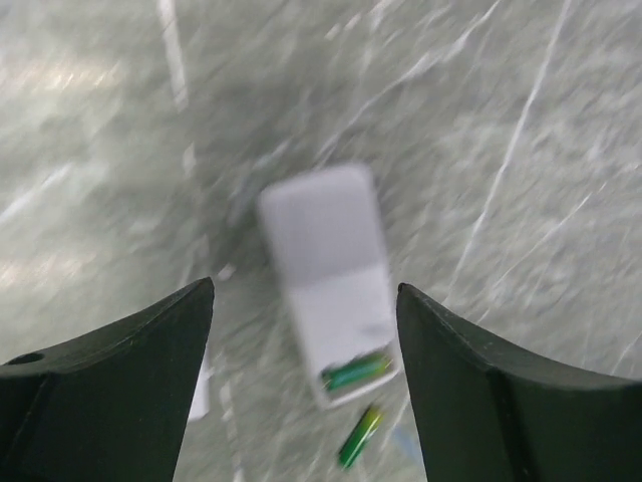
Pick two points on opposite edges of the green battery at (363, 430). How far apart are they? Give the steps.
Physical span ~ 4.4 cm
Edge pixels: (341, 464), (378, 409)
Span in pixels = sqrt((378 - 341)**2 + (464 - 409)**2) = 66 px
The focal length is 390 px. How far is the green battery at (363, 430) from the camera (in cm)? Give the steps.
Depth = focal length * physical span / span in pixels = 390 * 4.4 / 66 = 26.0 cm
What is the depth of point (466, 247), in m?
0.241
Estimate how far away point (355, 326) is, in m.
0.207
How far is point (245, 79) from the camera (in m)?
0.168
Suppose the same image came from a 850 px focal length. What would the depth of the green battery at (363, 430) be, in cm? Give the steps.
Depth = focal length * physical span / span in pixels = 850 * 4.4 / 66 = 56.7 cm
